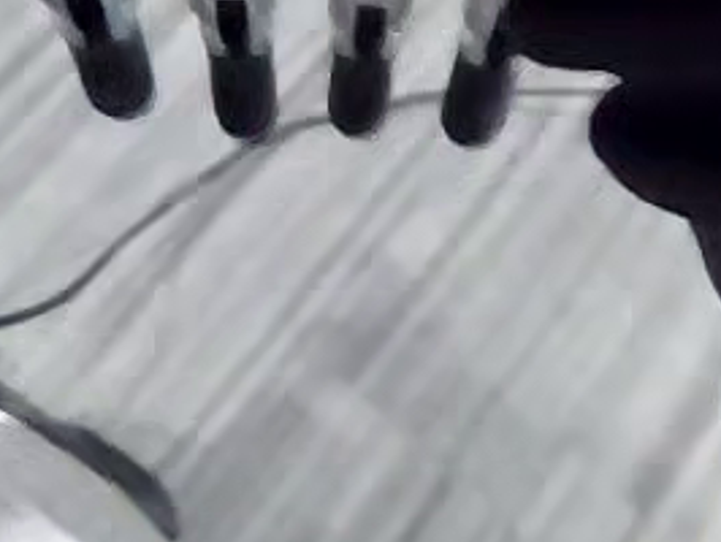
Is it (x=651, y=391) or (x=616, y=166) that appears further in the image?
(x=651, y=391)

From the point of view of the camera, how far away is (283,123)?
634mm

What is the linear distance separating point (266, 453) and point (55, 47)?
337mm

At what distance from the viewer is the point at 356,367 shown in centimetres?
65.4

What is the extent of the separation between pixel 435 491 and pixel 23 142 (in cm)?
41.6

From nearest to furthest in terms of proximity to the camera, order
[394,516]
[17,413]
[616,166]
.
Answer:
[616,166] → [17,413] → [394,516]

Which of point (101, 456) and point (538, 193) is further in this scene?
point (538, 193)

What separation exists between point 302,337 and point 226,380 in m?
0.069

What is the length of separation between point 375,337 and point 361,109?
46.8cm

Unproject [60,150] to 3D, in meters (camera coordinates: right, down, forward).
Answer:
(-0.210, -0.085, 0.564)

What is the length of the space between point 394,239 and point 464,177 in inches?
3.25

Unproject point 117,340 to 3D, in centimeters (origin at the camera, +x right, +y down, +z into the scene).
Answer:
(-17.4, 4.9, 58.0)

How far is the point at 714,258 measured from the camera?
0.432ft

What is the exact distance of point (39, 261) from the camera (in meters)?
0.556

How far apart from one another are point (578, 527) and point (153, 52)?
1.720 feet

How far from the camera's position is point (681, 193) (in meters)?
0.103

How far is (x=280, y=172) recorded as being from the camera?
0.638m

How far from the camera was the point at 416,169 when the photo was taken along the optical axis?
67.6 centimetres

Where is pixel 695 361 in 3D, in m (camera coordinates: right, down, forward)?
(0.304, 0.082, 0.765)

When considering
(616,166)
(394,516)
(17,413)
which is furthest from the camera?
(394,516)

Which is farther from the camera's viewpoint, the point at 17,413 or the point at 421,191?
the point at 421,191

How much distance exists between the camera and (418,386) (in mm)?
671

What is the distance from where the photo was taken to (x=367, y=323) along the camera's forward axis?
0.661 metres
